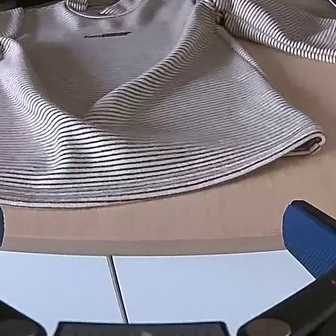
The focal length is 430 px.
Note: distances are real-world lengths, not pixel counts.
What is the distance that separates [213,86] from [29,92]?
0.170 m

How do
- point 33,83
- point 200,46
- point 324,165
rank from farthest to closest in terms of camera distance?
point 200,46 > point 33,83 > point 324,165

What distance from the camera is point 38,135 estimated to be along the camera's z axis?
0.343 meters

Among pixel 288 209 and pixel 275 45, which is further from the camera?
pixel 275 45

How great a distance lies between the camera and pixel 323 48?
44.3 centimetres

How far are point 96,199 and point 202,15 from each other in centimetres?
27.1

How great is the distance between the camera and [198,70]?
16.61 inches

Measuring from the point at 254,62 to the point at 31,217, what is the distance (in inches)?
10.38

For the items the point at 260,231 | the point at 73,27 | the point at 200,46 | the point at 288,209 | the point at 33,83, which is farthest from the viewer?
the point at 73,27

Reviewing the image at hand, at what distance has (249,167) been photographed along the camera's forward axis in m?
0.306

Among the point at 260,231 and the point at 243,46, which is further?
the point at 243,46

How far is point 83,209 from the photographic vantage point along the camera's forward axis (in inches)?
11.68

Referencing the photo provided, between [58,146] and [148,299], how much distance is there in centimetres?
13.4

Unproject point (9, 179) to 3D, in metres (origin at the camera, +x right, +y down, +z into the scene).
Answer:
(-0.119, 0.011, 0.311)

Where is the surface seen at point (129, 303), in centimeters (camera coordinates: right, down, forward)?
(-2.8, 10.4, 31.8)

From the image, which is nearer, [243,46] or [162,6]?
[243,46]

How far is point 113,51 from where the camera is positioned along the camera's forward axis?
47.4cm

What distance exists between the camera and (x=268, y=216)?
0.283 metres

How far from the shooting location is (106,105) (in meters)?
0.359

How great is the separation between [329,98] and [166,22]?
0.245m

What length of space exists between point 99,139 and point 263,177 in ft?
0.404

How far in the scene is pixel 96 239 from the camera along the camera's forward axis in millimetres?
277

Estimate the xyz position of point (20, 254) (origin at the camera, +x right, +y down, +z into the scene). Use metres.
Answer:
(-0.102, 0.063, 0.289)
